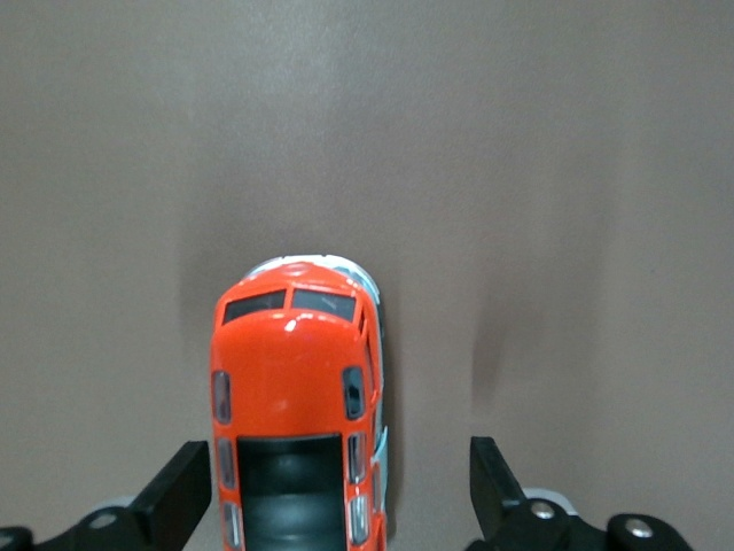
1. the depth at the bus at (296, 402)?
11.3 cm
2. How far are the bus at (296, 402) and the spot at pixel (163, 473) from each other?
5.0 cm
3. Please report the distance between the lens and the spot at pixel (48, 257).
16.3 cm
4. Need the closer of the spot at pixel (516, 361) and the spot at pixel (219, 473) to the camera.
the spot at pixel (219, 473)
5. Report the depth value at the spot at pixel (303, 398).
11.3 cm
